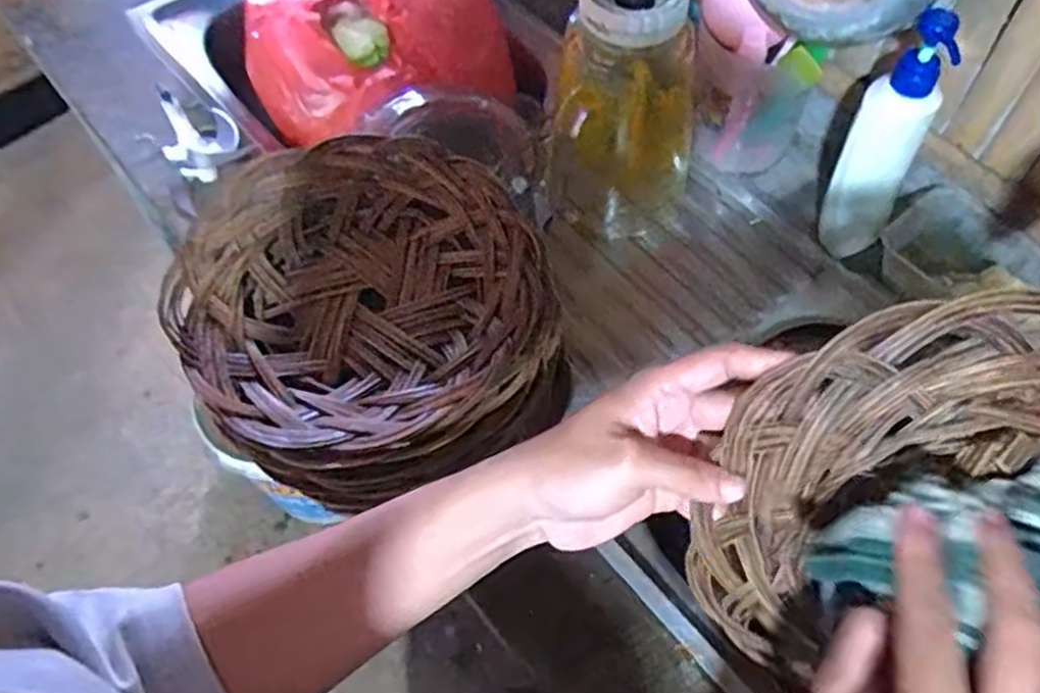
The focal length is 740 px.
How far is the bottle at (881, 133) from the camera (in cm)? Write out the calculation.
Endpoints: (943, 7), (832, 255)
True size ≈ 24.4 cm
Apparent size = √((943 − 832)² + (255 − 7)²) = 272 px
Depth = focal length × true size ÷ apparent size = 740 × 24.4 ÷ 272 = 66.4 cm
